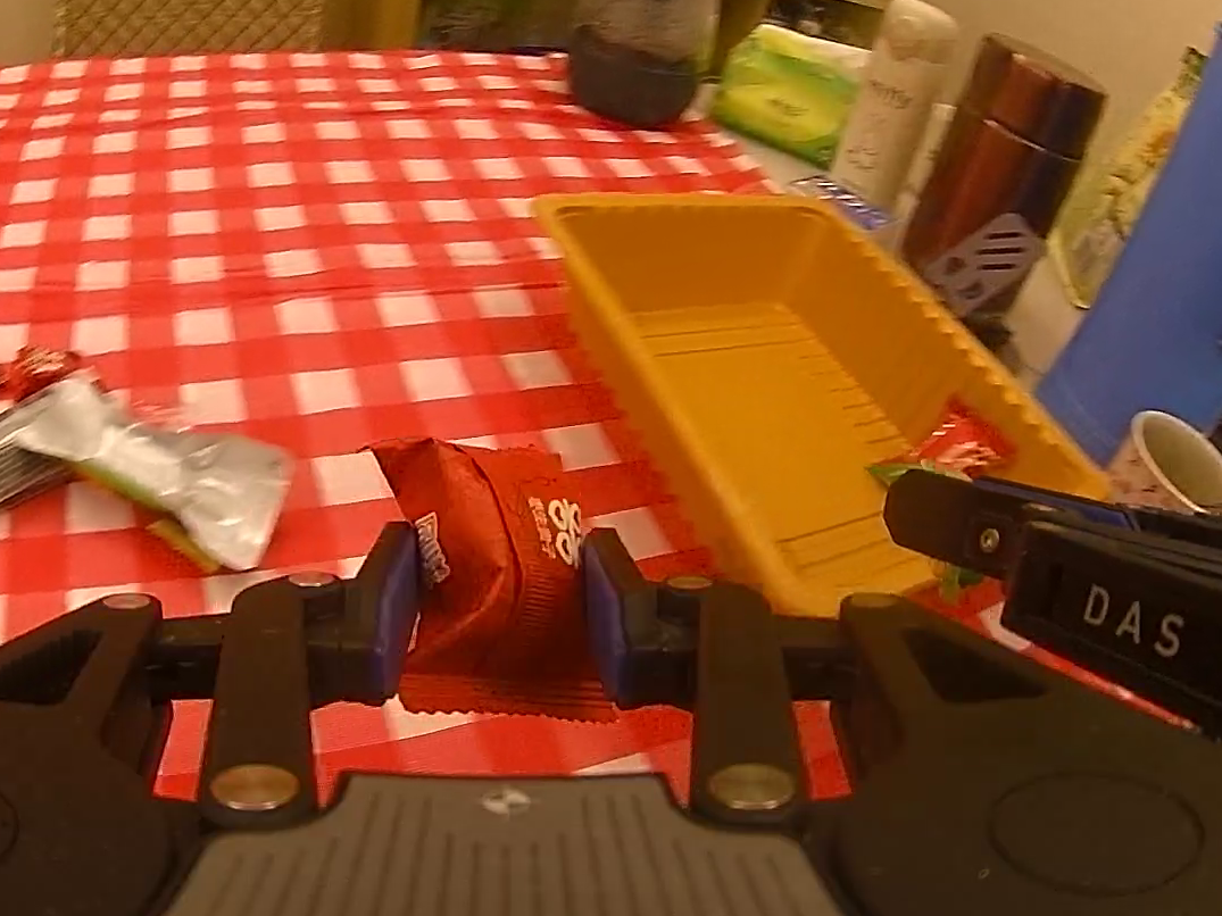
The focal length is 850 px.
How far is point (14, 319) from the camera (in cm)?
39.7
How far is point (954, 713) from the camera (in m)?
0.065
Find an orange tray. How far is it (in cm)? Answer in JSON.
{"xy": [763, 344], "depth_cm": 49.4}
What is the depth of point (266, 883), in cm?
4.9
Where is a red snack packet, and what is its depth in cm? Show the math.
Pixel: (498, 524)
Edges: (477, 449), (508, 711)
Size in the image = sqrt((508 - 477)^2 + (711 - 449)^2) = 264 px
True size ≈ 4.7 cm
Depth = focal length * true size / size in the image = 850 * 4.7 / 264 = 15.1 cm
